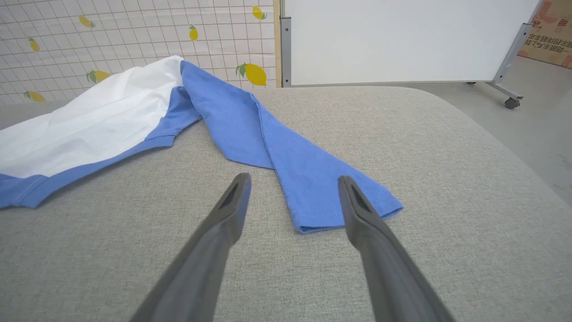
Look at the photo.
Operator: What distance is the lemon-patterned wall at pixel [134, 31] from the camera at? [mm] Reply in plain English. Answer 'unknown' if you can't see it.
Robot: Seen from the camera, the lemon-patterned wall at pixel [134, 31] lies at a depth of 750 millimeters.
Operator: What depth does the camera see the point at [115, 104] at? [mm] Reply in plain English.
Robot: From the lens, the point at [115, 104] is about 306 millimeters away.
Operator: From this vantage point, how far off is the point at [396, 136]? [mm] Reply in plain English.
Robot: The camera is separated from the point at [396, 136] by 295 millimeters.
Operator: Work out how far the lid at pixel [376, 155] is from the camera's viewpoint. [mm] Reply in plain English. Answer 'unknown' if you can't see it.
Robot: unknown
